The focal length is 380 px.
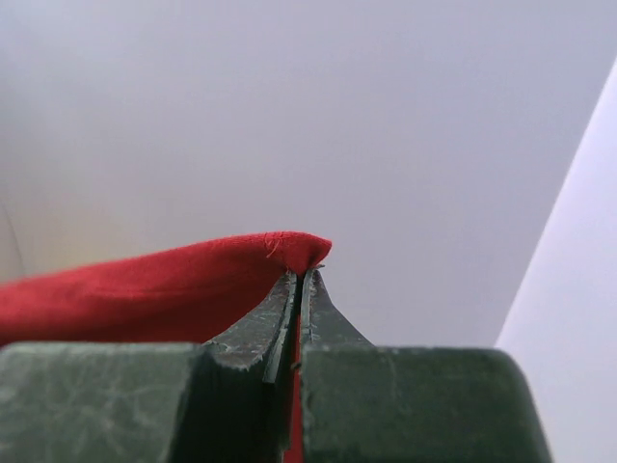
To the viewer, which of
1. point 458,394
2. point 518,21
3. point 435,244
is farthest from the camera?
point 435,244

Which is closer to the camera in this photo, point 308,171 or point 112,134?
point 308,171

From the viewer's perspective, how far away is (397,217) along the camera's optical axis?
2.313 ft

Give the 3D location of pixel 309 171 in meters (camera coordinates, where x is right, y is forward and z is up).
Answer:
(-0.012, 0.709, 0.109)

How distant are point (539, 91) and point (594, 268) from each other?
27.5 cm

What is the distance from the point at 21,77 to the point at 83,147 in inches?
6.95

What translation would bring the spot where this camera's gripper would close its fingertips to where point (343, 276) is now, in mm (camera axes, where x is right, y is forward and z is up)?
(62, 637, -78)

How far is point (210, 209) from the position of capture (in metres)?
0.796

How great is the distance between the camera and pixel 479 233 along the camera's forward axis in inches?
26.77

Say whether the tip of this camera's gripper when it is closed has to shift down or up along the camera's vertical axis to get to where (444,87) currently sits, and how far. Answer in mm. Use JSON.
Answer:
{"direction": "up", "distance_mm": 243}

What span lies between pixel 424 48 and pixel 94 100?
0.638m

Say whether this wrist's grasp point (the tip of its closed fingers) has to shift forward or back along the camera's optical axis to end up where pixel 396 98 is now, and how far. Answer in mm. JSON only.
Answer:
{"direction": "forward", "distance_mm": 471}

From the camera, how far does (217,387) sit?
0.040m

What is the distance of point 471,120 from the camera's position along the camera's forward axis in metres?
0.606

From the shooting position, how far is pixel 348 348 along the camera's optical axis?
0.111 feet

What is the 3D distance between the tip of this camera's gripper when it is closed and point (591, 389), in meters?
0.458

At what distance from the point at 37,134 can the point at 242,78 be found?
51.3 cm

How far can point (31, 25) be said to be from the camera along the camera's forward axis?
72.3 centimetres

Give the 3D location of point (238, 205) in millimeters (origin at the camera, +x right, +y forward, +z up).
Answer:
(-158, 776, 48)

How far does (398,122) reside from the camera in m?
0.635

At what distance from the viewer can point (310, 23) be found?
0.606 metres

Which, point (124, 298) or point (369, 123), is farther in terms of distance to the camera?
point (369, 123)

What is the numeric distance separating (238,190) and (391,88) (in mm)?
349

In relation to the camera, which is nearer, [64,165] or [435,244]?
[435,244]

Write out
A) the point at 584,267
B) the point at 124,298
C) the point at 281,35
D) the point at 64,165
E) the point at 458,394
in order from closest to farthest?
the point at 458,394
the point at 124,298
the point at 584,267
the point at 281,35
the point at 64,165

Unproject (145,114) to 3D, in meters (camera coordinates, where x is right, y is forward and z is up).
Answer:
(-0.337, 0.742, 0.227)

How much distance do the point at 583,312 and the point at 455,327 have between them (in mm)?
316
